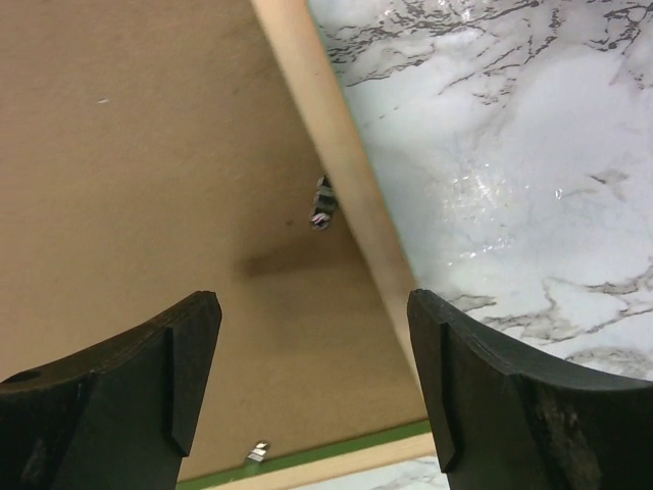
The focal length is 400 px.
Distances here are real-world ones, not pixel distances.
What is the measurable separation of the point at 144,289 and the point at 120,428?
116 mm

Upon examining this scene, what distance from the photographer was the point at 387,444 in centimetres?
20.7

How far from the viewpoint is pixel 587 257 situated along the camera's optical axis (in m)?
0.169

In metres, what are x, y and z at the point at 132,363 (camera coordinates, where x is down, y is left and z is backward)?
(0.025, 0.042, -0.084)

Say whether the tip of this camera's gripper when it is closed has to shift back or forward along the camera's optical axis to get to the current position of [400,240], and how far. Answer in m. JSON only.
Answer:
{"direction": "forward", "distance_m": 0.021}

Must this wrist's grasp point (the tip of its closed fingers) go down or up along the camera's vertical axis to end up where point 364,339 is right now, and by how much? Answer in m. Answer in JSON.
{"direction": "down", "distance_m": 0.024}

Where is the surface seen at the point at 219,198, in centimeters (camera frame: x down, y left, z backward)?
(-2.0, 4.6, -16.7)

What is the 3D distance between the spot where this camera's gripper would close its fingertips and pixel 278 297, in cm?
3.9

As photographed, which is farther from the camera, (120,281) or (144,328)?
(120,281)

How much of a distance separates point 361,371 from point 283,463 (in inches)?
2.95

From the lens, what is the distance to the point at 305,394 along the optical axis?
0.205 meters

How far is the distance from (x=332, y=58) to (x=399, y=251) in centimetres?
8.0

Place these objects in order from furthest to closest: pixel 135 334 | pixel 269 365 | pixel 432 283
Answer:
pixel 269 365 > pixel 432 283 > pixel 135 334

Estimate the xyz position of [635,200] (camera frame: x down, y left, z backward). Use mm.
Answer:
(-19, -122, -158)

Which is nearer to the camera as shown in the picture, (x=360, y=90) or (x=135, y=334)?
(x=135, y=334)

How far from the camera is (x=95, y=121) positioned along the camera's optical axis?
15.8 cm

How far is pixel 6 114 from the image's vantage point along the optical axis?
0.159 m

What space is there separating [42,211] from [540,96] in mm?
209

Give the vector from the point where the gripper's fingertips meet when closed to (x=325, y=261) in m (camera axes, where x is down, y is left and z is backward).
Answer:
(-0.013, -0.005, -0.026)

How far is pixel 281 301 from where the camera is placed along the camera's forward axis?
0.605 ft

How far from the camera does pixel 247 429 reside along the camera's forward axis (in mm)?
216

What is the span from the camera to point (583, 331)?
184 mm

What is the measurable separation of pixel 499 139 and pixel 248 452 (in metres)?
0.204

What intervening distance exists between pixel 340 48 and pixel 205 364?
120mm

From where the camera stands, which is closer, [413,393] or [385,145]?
[385,145]

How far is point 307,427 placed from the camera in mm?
213

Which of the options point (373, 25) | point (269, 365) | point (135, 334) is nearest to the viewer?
point (135, 334)
